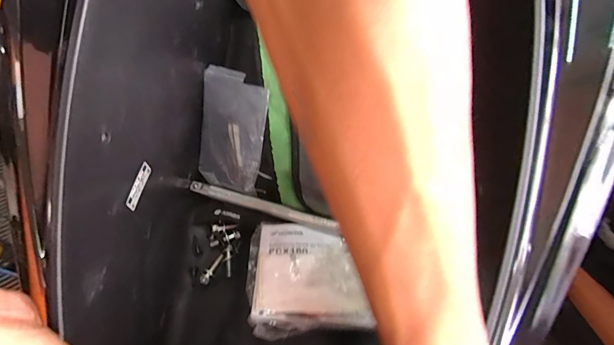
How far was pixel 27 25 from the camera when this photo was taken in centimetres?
24.0

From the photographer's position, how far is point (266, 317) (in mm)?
313

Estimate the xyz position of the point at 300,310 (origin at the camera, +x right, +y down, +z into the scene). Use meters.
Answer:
(-0.006, 0.128, 0.316)

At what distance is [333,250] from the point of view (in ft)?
1.169

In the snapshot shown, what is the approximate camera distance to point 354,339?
33.5 centimetres

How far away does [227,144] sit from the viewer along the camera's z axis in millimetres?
400

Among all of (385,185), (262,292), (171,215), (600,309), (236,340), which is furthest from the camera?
(600,309)

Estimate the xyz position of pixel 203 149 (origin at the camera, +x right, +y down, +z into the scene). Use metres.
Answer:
(-0.125, -0.027, 0.412)

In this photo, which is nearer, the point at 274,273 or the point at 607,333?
the point at 274,273

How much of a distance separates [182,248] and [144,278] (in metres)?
0.053

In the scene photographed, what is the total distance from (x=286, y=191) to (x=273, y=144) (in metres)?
0.057

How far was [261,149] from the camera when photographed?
383 millimetres

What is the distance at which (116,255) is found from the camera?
1.319 ft

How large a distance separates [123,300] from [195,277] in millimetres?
83

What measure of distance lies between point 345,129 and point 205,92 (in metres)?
0.316

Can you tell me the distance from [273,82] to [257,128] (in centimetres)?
5.3

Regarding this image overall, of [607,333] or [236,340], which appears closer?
[236,340]

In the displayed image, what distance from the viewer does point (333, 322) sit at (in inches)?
12.61

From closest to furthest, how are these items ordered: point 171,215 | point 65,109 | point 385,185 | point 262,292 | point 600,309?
point 385,185
point 65,109
point 262,292
point 171,215
point 600,309

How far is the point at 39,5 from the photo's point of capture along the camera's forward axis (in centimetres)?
24.0

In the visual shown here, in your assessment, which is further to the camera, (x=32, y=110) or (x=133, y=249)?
(x=133, y=249)

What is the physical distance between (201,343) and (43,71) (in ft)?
0.989

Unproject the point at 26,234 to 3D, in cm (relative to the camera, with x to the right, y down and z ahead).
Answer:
(-20.6, 4.5, 24.9)
